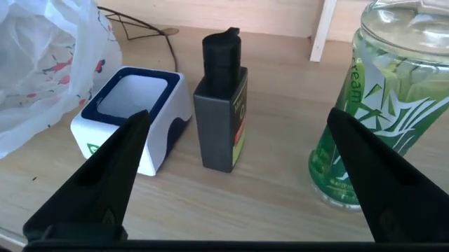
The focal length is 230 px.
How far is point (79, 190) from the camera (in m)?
0.072
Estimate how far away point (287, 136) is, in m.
0.296
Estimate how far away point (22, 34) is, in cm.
42.7
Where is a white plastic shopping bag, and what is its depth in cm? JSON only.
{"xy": [42, 63], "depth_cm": 45.8}
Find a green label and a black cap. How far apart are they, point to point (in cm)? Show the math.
Green label: at (382, 120), depth ≈ 14.3 cm
Black cap: at (222, 59), depth ≈ 17.4 cm
Difference in the image plane ≈ 11.1 cm
Depth difference = 17.4 - 14.3 = 3.1 cm
Distance = √(difference in the image plane² + depth difference²) = √(11.1² + 3.1²) = 11.5 cm
